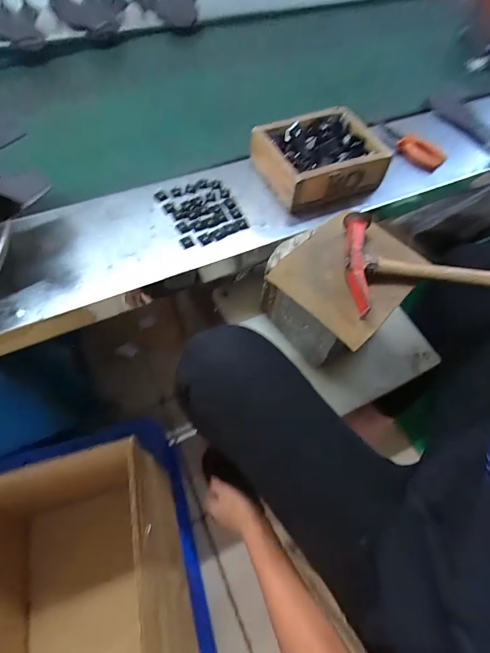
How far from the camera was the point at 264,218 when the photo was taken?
1.858 ft

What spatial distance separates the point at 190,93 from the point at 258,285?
0.821 meters

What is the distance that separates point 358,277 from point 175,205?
0.310 meters

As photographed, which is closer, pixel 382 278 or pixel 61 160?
pixel 382 278

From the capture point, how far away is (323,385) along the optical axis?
556 millimetres

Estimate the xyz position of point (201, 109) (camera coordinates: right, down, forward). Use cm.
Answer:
(-14.7, -73.7, 120.0)

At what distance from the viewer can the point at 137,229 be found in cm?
54.8

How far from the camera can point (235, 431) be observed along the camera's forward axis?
45.5 centimetres

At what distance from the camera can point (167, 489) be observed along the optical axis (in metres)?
0.726

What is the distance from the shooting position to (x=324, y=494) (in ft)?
1.442

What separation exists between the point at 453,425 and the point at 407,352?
12.5 centimetres

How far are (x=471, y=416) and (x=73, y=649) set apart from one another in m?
0.815

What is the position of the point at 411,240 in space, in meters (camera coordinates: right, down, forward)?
(0.652, -0.335, 1.389)

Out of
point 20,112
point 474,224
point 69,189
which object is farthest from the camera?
point 69,189

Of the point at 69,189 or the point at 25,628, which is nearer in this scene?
the point at 25,628

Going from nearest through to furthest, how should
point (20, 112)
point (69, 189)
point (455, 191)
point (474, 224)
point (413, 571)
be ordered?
1. point (413, 571)
2. point (455, 191)
3. point (20, 112)
4. point (474, 224)
5. point (69, 189)

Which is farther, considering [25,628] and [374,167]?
[25,628]

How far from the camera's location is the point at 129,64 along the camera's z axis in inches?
38.59

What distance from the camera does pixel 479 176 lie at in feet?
2.265

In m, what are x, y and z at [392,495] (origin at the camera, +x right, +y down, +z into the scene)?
(0.177, 0.203, 0.429)

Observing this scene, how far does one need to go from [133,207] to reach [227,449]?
1.309ft

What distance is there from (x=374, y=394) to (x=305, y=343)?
0.144 metres

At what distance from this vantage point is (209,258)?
1.707 feet
